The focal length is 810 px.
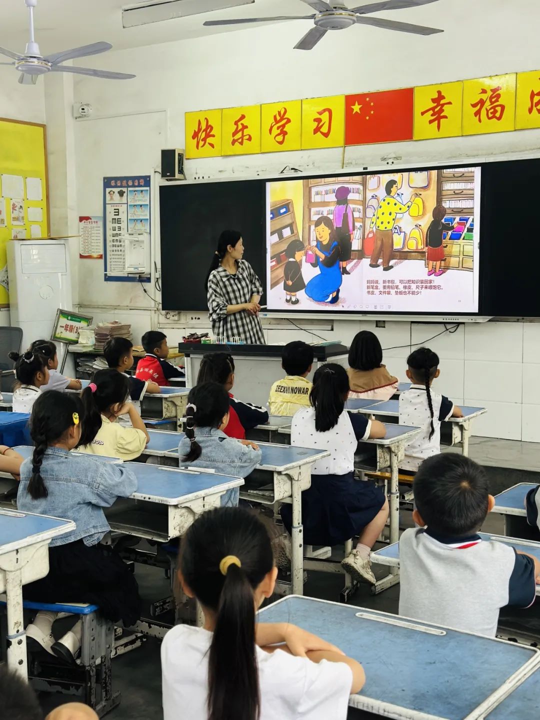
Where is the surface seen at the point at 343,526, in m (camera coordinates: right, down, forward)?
(0.29, 0.66, 3.21)

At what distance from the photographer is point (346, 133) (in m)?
6.43

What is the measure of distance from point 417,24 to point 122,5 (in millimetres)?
2287

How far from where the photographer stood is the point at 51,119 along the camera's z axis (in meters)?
8.06

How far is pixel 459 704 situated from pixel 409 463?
2738 mm

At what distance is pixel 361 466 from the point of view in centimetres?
381

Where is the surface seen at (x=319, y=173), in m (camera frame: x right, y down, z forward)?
(0.39, -1.49, 6.44)

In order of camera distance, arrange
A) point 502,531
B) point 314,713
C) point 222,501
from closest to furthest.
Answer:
1. point 314,713
2. point 222,501
3. point 502,531

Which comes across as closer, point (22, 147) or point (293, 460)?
point (293, 460)

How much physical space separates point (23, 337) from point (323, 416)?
4.98 m

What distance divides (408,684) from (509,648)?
0.23m

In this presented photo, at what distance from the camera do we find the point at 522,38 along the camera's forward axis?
18.4 feet

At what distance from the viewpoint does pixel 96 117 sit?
787 cm

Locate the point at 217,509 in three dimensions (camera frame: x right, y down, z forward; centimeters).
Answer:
(-9, 25, 134)

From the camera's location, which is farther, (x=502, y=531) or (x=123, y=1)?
(x=123, y=1)

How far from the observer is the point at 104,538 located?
2.69m

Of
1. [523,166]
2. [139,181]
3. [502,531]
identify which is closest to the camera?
[502,531]

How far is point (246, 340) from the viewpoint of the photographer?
5375mm

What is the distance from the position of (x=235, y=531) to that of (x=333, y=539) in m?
2.01

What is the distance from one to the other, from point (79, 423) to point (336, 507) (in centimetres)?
119

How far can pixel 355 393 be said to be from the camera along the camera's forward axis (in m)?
4.58

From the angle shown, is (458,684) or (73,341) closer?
(458,684)

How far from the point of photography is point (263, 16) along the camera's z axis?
654 cm
